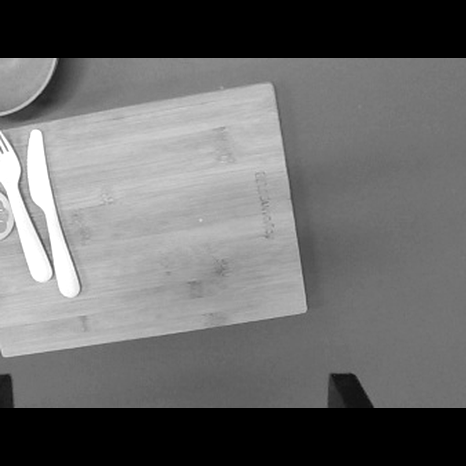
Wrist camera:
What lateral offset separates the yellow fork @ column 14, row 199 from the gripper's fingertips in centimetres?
Roughly 18.0 cm to the left for the yellow fork @ column 14, row 199.
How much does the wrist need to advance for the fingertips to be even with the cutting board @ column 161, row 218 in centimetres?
37.0 cm forward.
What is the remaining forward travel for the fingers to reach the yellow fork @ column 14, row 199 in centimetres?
36.6 cm along the approach axis.
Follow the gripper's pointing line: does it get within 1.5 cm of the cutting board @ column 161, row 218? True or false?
False
